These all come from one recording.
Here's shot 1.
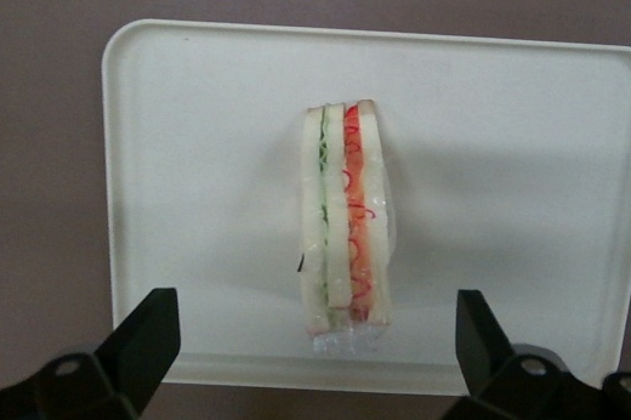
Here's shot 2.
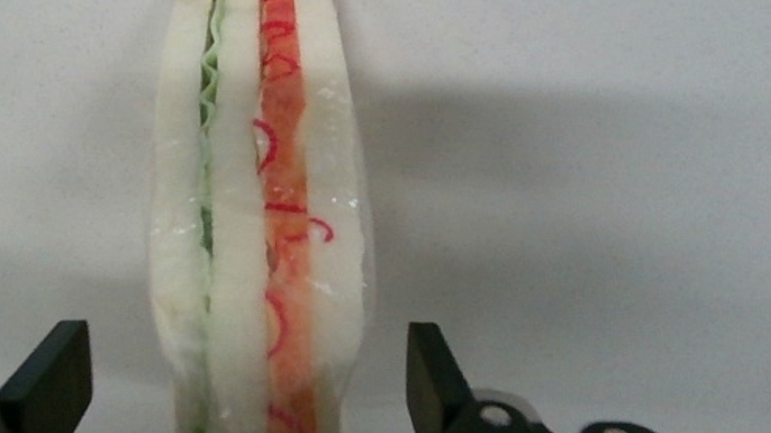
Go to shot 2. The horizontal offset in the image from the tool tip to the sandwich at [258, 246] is 0.003 metres to the right.
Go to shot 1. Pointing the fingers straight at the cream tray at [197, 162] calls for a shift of 0.100 metres to the left and 0.012 metres up.
